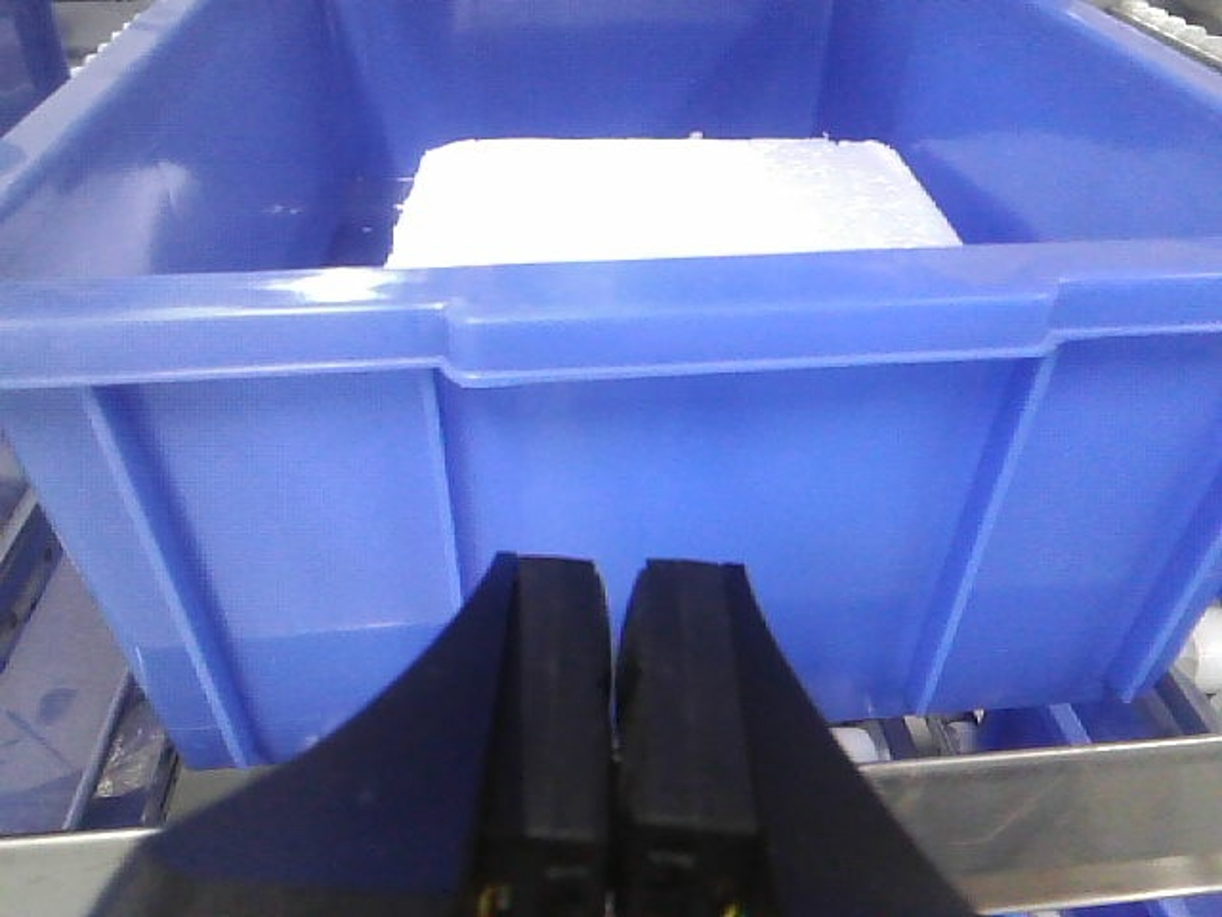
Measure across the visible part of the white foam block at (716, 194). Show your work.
True span ≈ 25.4 cm
Edges: (401, 205), (922, 188)
Apparent span = √((922 - 401)² + (205 - 188)²) = 521 px
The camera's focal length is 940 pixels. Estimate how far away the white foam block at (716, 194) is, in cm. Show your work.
Distance from the camera = focal length · true span / apparent span = 940 · 25.4 / 521 = 45.8 cm
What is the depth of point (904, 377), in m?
0.218
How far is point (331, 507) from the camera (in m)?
0.228
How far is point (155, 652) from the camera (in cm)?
25.3
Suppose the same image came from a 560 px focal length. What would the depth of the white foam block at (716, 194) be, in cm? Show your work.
Distance from the camera = focal length · true span / apparent span = 560 · 25.4 / 521 = 27.3 cm
